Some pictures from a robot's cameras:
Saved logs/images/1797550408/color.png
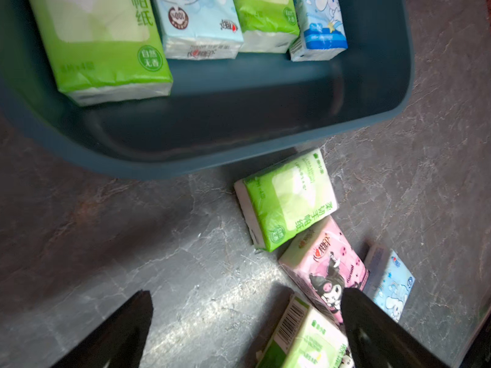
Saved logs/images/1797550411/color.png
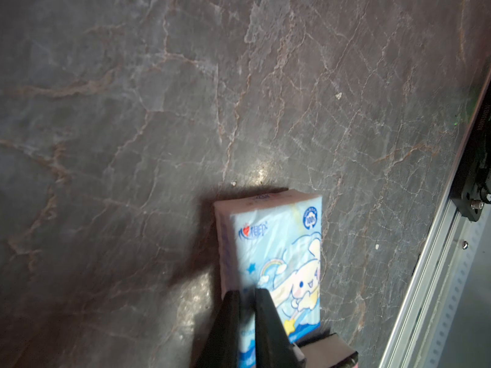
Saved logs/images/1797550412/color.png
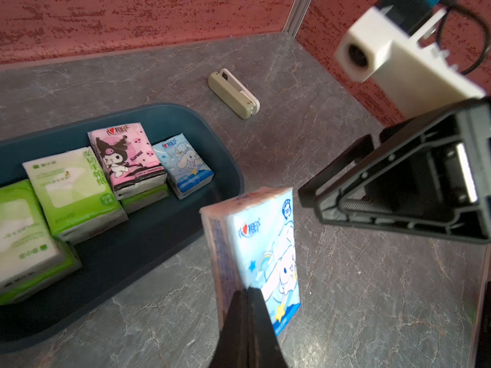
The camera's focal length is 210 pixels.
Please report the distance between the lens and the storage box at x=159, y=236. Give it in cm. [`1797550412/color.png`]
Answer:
About 24.8 cm.
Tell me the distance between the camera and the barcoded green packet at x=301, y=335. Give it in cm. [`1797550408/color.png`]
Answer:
15.3 cm, roughly.
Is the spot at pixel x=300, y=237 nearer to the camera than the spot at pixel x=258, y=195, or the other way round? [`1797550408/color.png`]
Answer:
The spot at pixel x=258, y=195 sits closer.
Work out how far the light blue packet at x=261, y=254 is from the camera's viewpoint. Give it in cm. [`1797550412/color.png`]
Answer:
About 10.0 cm.
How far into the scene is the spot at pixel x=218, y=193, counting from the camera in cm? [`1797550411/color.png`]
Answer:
Roughly 11.1 cm.
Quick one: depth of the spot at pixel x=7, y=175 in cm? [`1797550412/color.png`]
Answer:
That's 19.8 cm.
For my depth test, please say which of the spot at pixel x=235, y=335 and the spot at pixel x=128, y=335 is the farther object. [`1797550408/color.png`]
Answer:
The spot at pixel x=235, y=335 is farther.
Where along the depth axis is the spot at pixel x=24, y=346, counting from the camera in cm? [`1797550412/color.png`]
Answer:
That's 13.5 cm.
